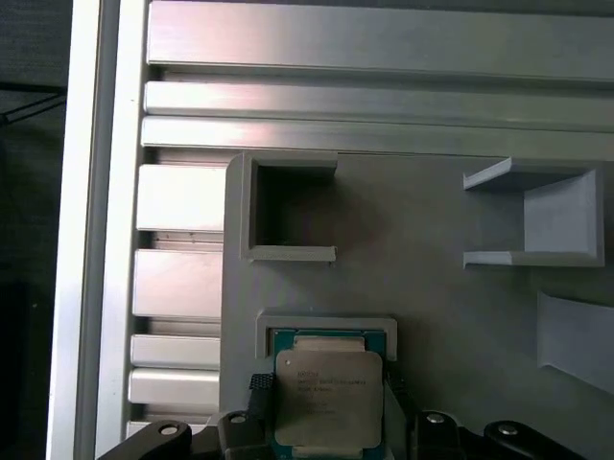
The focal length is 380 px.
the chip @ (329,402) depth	6 inches
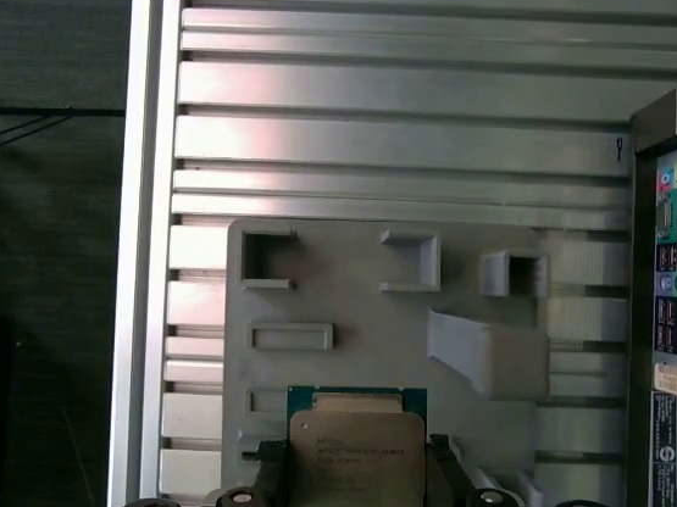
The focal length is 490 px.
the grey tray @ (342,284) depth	13 inches
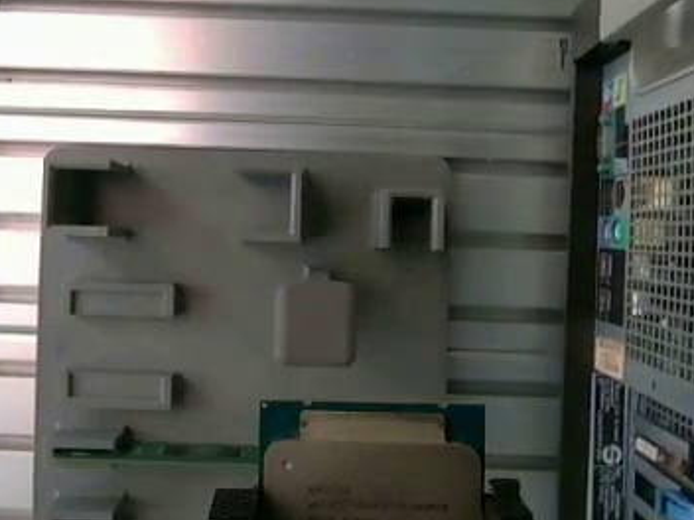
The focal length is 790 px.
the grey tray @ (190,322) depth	16 inches
